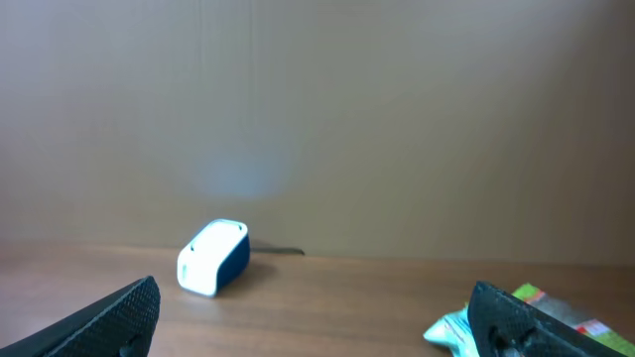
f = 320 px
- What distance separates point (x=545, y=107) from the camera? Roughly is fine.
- Point (x=545, y=107) sits about 0.53 m away.
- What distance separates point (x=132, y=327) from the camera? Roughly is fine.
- Point (x=132, y=327) sits about 0.08 m away.
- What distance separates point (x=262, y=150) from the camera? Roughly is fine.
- Point (x=262, y=150) sits about 0.63 m away.
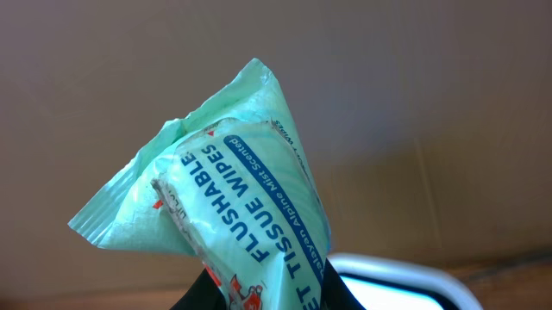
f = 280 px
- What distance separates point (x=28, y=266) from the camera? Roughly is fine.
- Point (x=28, y=266) sits about 0.39 m away.
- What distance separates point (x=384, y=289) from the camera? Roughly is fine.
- Point (x=384, y=289) sits about 0.15 m away.
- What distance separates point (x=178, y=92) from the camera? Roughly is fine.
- Point (x=178, y=92) sits about 0.17 m away.
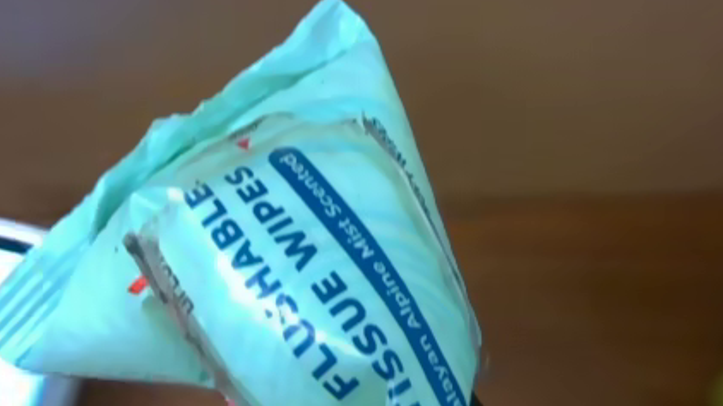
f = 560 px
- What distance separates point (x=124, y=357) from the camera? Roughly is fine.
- Point (x=124, y=357) sits about 0.08 m away.
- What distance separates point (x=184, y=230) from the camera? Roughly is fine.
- Point (x=184, y=230) sits about 0.07 m away.
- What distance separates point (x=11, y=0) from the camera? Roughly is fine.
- Point (x=11, y=0) sits about 0.21 m away.
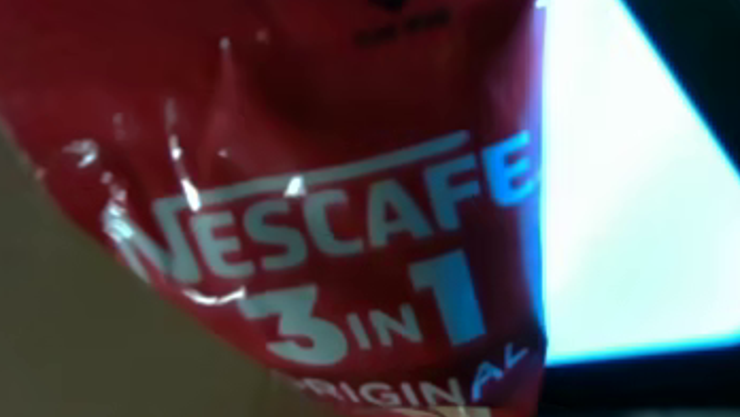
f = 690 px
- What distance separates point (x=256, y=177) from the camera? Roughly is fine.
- Point (x=256, y=177) sits about 0.07 m away.
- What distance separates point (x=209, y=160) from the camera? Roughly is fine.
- Point (x=209, y=160) sits about 0.07 m away.
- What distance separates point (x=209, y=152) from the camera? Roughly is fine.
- Point (x=209, y=152) sits about 0.07 m away.
